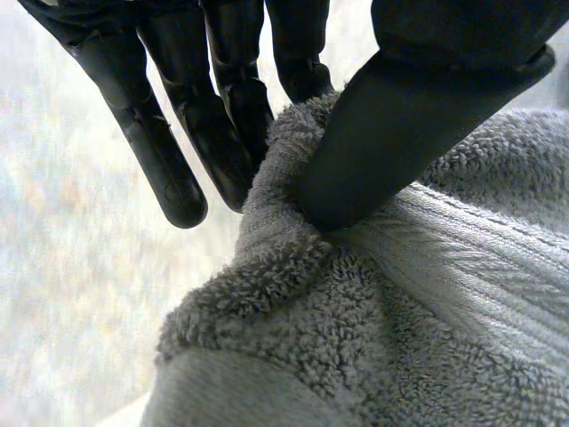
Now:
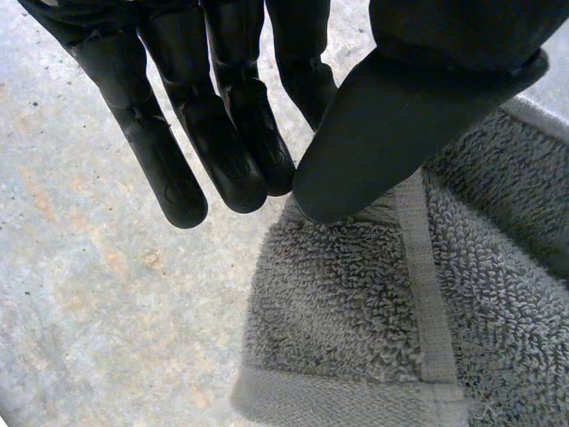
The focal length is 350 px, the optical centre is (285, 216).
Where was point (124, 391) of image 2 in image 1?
[28, 321]
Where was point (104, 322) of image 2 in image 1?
[12, 251]
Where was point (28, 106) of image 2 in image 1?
out of view
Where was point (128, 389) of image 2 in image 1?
[32, 319]
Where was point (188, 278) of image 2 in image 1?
[107, 219]
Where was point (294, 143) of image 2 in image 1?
hidden
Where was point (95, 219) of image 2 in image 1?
[13, 145]
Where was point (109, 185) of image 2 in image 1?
[33, 113]
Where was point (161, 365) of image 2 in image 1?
[70, 299]
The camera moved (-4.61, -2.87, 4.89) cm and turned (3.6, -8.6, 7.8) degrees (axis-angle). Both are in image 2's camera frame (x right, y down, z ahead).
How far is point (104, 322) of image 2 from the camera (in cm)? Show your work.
Same point in image 1: (12, 251)
Lens distortion: small
Corrected for the turn = (12, 251) rotated by (-3.6, 8.6, -7.8) degrees = (93, 299)
Parallax in y = 299 - 322 = -23 px
Pixels from centre = 299 - 216 = 83 px
Depth = (focal length · move down - pixels from centre · move ahead) / parallax = (350 · (-2.87) - 83 · 4.89) / (-23) = (-1004.5 - 405.87) / (-23) = -1410.37 / (-23) = 61.3 cm
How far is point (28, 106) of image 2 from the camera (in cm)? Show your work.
Same point in image 1: out of view, so can't triangulate
Depth by eye ≈ 60.0 cm
